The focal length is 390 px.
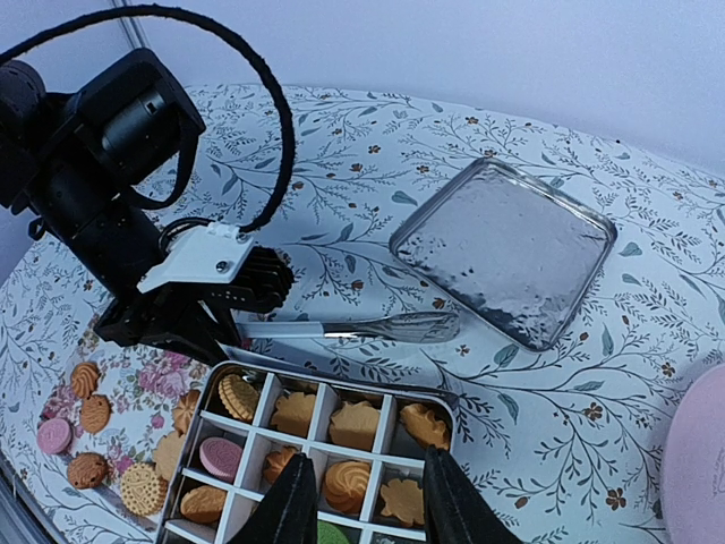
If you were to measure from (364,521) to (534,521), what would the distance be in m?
0.13

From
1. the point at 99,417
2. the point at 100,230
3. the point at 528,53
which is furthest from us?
the point at 528,53

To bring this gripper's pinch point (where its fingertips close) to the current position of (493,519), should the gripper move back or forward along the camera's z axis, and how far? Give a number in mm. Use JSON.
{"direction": "back", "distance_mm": 34}

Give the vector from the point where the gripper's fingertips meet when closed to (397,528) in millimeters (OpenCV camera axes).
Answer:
(19, 103, 102)

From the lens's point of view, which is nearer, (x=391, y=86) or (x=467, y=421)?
(x=467, y=421)

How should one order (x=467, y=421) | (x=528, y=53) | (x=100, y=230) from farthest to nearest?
(x=528, y=53), (x=467, y=421), (x=100, y=230)

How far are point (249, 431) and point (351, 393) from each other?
78 millimetres

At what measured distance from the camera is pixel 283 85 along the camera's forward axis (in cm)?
62.5

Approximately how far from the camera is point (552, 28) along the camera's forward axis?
383 millimetres

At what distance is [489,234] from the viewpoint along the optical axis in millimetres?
373

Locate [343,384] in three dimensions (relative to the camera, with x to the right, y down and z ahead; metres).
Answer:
(-0.014, 0.080, 0.262)

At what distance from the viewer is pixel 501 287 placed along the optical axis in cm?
33.7

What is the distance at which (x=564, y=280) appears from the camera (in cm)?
33.2

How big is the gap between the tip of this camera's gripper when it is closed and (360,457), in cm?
14.8

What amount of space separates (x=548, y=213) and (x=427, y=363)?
0.21m

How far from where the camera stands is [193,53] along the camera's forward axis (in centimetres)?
62.8

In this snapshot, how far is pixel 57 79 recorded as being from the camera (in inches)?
19.40

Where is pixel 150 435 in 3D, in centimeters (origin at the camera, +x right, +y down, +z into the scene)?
(-19.3, 15.0, 29.1)

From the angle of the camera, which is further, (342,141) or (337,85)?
(337,85)

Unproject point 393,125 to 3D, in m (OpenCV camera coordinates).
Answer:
(0.041, -0.198, 0.503)

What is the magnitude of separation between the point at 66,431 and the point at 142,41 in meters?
0.74

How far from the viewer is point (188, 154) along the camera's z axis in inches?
8.31

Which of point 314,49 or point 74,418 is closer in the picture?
point 74,418

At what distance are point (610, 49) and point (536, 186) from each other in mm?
222

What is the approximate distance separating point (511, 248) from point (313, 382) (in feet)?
0.74

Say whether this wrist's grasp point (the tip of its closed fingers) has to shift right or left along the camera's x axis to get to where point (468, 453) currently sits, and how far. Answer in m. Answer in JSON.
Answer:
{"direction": "right", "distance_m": 0.077}

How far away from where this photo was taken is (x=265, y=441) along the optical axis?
250 mm
